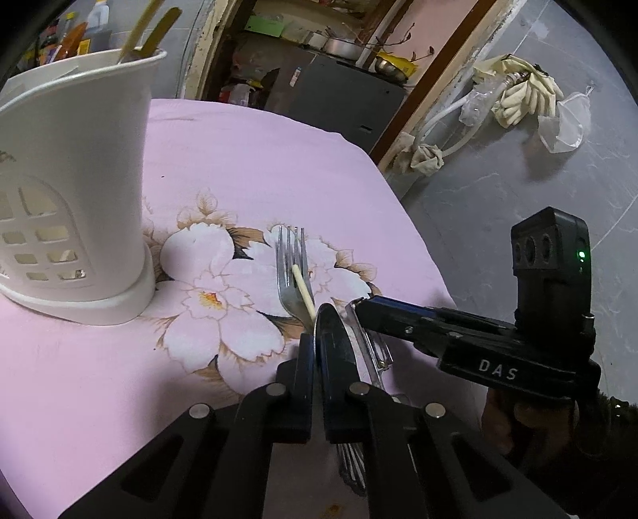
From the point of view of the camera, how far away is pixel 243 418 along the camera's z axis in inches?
2.50

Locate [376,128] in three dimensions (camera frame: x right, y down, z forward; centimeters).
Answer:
(30.4, -73.9, 102.7)

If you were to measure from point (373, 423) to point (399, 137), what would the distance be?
2.821 feet

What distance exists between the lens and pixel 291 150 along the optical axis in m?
0.286

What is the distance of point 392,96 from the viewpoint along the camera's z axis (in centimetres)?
87.9

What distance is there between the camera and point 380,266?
0.764 feet

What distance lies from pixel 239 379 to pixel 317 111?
1.103 metres

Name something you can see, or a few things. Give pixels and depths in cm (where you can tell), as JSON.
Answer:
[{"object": "white utensil holder", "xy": [75, 179]}, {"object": "pale chopstick", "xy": [304, 294], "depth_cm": 16.3}, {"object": "dark spoon", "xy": [329, 319], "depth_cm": 13.5}]

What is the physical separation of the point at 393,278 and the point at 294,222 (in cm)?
10.9

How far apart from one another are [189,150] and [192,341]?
19.4 cm

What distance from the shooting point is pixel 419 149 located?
624 mm

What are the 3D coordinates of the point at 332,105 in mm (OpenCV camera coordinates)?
(77, -755, 878)

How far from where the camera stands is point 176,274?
0.139 m

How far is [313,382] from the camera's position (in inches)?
3.34

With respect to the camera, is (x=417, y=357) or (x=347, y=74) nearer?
(x=417, y=357)

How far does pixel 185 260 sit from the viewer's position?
14.4cm

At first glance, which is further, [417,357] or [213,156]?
[213,156]

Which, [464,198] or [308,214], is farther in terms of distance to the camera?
[464,198]
